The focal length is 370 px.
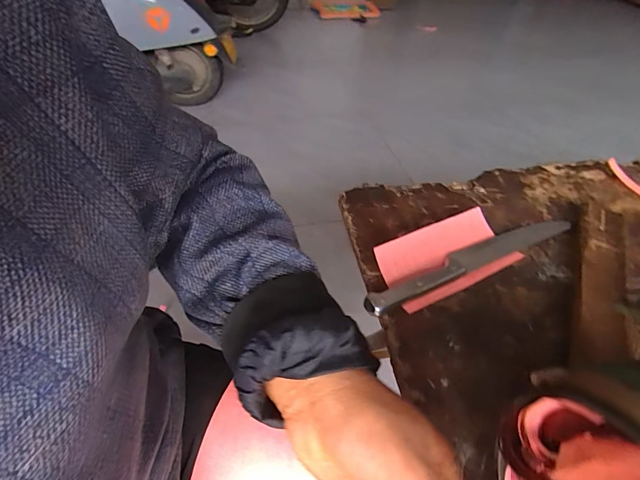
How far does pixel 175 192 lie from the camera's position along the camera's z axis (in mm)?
255

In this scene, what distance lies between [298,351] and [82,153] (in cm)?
15.2

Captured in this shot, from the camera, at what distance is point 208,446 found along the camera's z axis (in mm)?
378

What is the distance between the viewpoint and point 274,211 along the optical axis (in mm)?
309

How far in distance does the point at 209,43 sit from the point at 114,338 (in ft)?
6.045

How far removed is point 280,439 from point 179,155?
288 mm

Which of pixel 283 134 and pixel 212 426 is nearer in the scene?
pixel 212 426

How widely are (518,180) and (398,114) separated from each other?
158.5cm

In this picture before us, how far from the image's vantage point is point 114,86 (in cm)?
20.4

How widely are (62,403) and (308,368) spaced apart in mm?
124

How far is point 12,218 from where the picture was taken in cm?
15.2

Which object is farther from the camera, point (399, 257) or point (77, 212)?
point (399, 257)

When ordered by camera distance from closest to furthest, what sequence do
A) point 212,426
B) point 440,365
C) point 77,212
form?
point 77,212, point 440,365, point 212,426

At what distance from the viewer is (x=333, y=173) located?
1.681 m

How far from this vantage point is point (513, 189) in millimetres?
503

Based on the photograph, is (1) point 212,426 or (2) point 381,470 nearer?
(2) point 381,470

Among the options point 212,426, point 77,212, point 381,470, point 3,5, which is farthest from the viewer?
point 212,426

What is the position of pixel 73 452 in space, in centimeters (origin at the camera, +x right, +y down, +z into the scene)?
(-11.6, 10.1, 17.6)

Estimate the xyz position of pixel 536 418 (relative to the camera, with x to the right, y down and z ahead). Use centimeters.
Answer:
(10.8, 8.8, 18.4)

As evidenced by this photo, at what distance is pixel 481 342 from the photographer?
1.141 feet

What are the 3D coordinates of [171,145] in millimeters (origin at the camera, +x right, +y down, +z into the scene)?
(-104, -66, 261)

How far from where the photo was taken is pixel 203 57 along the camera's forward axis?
5.859 ft

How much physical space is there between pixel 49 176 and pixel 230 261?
0.130m
